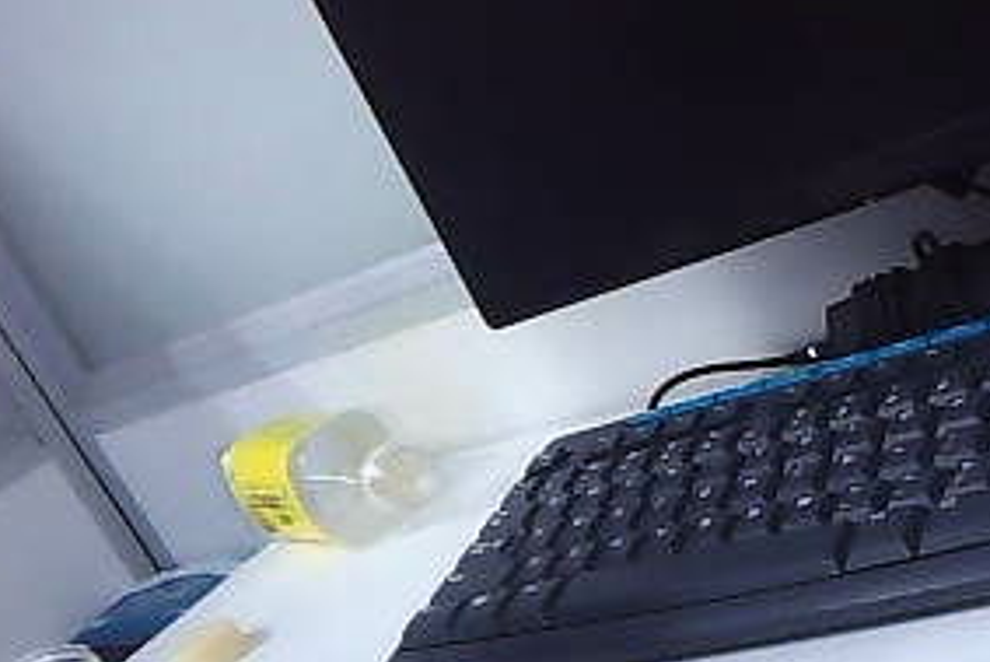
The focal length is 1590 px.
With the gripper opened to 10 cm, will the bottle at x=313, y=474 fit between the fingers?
Yes.
